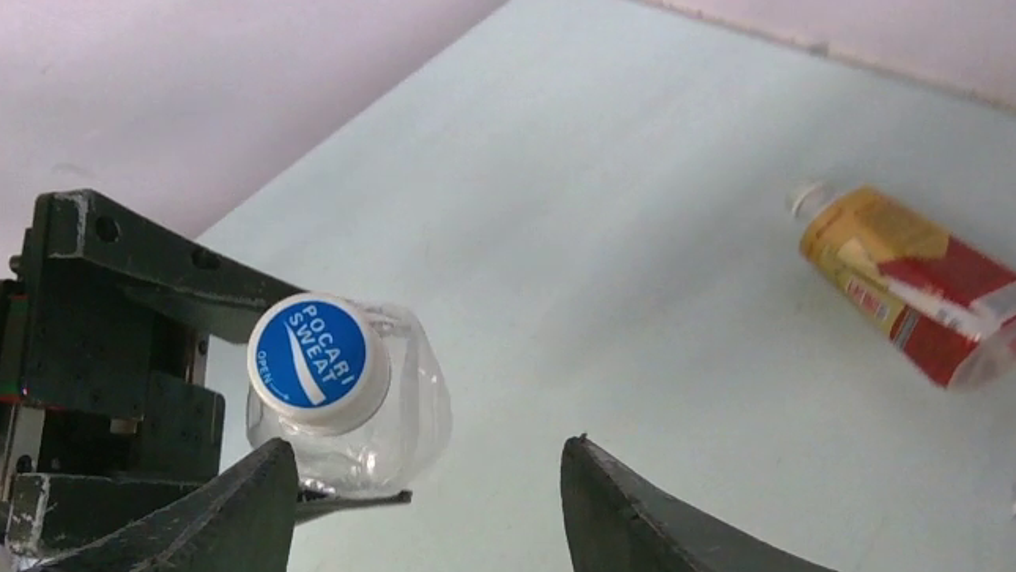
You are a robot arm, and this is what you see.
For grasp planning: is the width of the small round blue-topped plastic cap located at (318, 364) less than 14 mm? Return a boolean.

False

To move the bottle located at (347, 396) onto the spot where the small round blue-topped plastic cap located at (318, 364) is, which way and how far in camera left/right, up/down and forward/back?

6 mm left; 7 mm up; 1 mm forward

